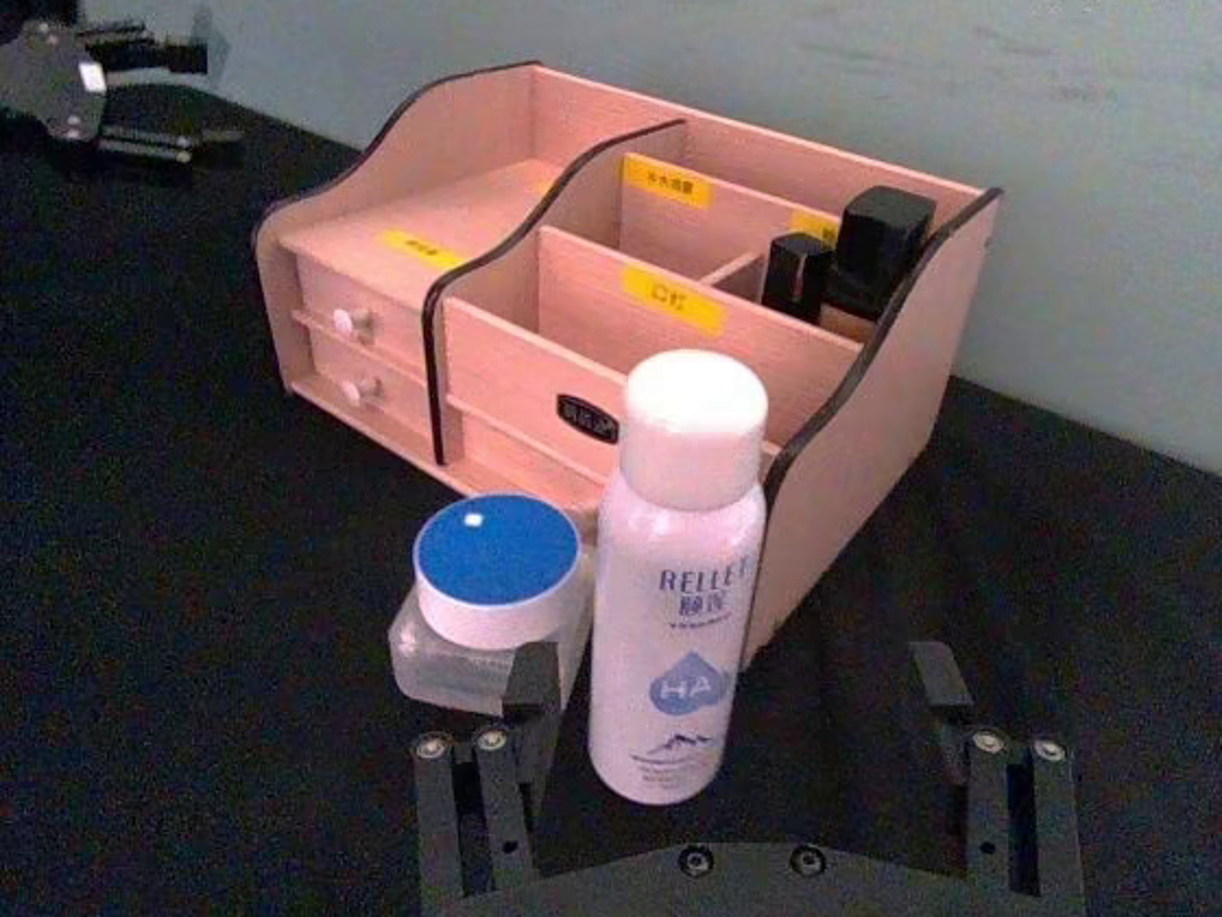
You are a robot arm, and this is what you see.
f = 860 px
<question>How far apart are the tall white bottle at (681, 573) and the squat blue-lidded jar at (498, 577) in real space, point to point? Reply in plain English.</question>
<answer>That's roughly 8.3cm.</answer>
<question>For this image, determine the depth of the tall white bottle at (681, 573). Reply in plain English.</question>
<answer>That's 21.2cm.</answer>
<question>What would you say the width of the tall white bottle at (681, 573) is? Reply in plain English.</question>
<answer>Best guess: 4.3cm.</answer>
